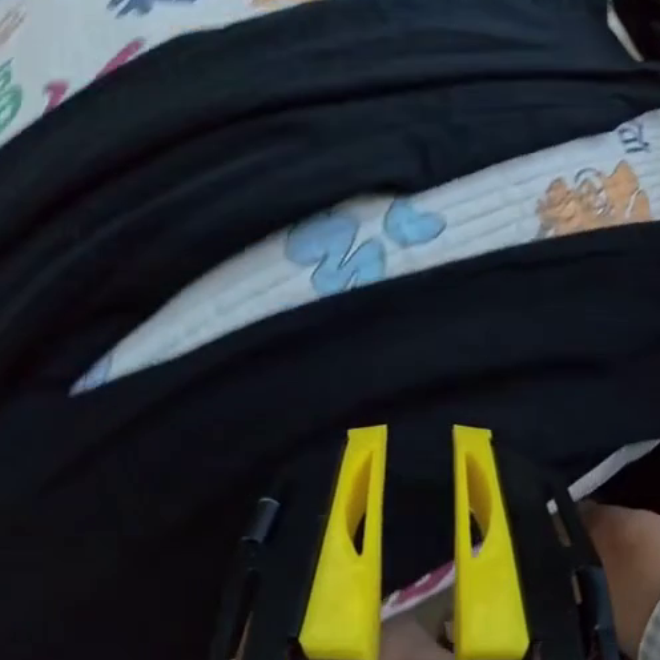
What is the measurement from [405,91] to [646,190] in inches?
12.78

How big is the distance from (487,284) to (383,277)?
0.277 feet

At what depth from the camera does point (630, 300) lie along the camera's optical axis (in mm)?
305

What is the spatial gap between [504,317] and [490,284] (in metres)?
0.03

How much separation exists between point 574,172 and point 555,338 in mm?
188

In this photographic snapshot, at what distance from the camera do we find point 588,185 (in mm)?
323

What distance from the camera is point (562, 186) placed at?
31.7 cm

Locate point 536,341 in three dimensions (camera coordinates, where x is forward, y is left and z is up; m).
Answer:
(0.278, -0.169, -0.003)

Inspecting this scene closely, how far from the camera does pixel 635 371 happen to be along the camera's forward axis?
30.2 cm

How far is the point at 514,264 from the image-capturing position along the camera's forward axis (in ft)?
0.94

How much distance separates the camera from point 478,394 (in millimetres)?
273

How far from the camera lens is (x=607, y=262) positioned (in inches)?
12.10

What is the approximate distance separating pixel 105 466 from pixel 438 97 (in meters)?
0.37

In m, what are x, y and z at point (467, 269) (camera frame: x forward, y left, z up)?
(0.277, -0.103, 0.050)

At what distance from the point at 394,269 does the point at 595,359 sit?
8.17 inches

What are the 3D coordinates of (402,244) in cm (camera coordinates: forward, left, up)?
(29.2, -5.4, 6.9)

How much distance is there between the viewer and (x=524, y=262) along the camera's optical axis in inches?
11.32

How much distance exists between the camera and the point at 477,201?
304mm
